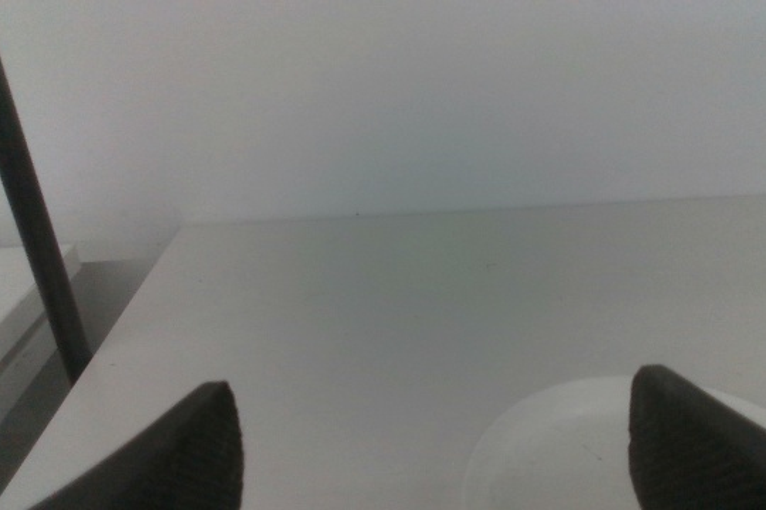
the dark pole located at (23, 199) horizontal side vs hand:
left
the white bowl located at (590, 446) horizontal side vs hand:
right
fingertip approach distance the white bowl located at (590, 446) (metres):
0.18
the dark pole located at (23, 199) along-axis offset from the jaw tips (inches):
11
